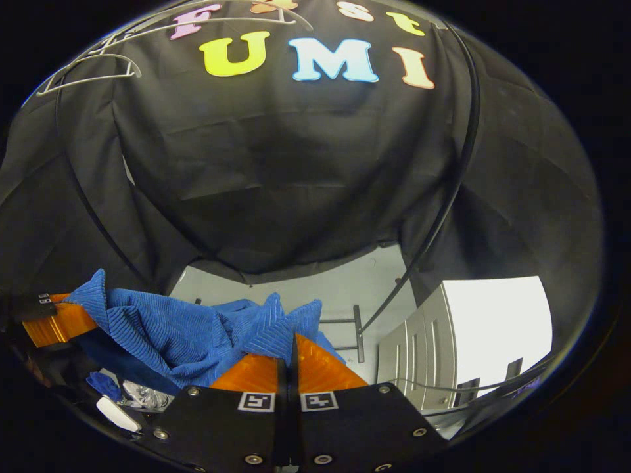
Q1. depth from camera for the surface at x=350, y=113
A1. I'd estimate 70.7cm.

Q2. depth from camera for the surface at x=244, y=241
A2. I'd estimate 101.0cm.

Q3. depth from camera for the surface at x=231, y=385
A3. I'd estimate 7.0cm.

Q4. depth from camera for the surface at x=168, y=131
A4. I'd estimate 58.9cm.

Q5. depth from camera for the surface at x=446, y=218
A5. I'd estimate 99.2cm.

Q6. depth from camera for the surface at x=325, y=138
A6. I'd estimate 77.0cm.

